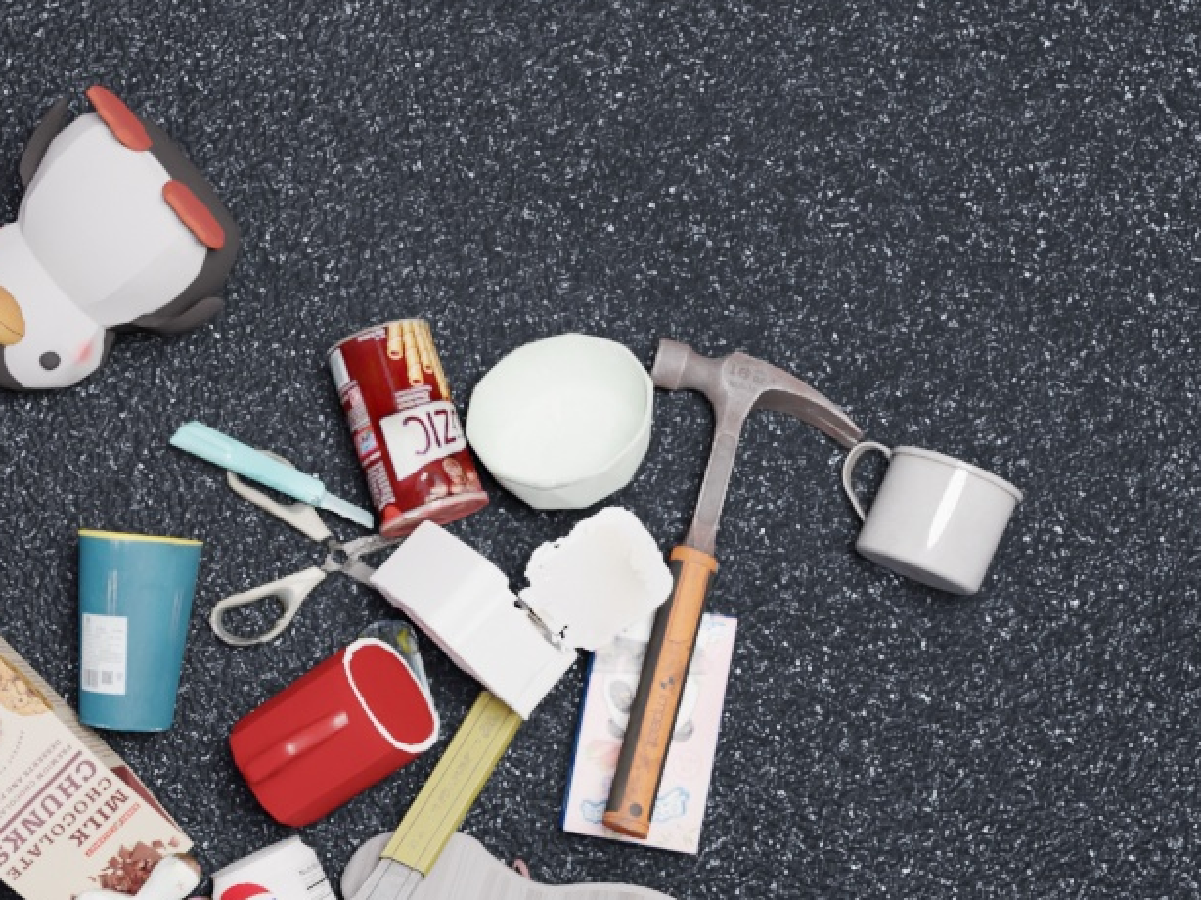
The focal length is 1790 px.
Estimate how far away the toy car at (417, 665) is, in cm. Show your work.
Edge pixels: (363, 628), (437, 734)
Actual span ≈ 8.3 cm
Apparent span = √((437 − 363)² + (734 − 628)²) = 129 px
Depth = focal length × actual span / apparent span = 1790 × 8.3 / 129 = 115.2 cm
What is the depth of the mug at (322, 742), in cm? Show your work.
Edge pixels: (250, 791), (423, 677)
Actual span ≈ 12.6 cm
Apparent span = √((423 − 250)² + (791 − 677)²) = 207 px
Depth = focal length × actual span / apparent span = 1790 × 12.6 / 207 = 109.0 cm
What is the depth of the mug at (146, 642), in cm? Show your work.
Edge pixels: (141, 534), (121, 731)
Actual span ≈ 12.5 cm
Apparent span = √((141 − 121)² + (731 − 534)²) = 198 px
Depth = focal length × actual span / apparent span = 1790 × 12.5 / 198 = 113.0 cm
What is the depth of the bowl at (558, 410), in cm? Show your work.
Edge pixels: (464, 421), (653, 421)
Actual span ≈ 11.9 cm
Apparent span = 653 − 464 = 189 px
Depth = focal length × actual span / apparent span = 1790 × 11.9 / 189 = 112.7 cm
